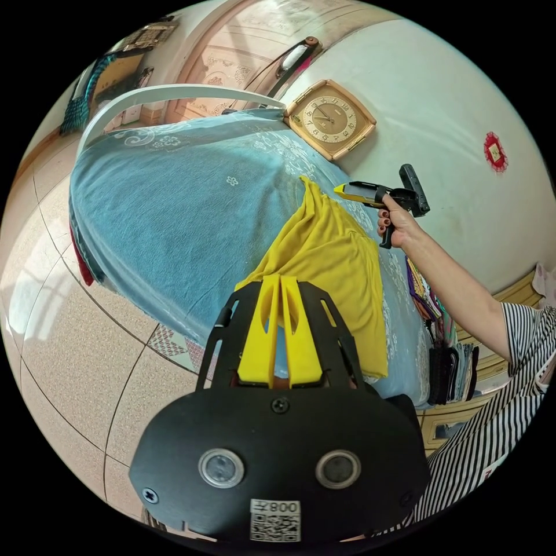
Between pixel x=368, y=408 and pixel x=163, y=292, which is further from where the shot was taken?
=> pixel x=163, y=292
What is the direct line distance between pixel x=271, y=235 and pixel x=158, y=280?
=> roughly 7.3 inches
camera to pixel x=160, y=295 distance pls
=> roughly 6.7 inches
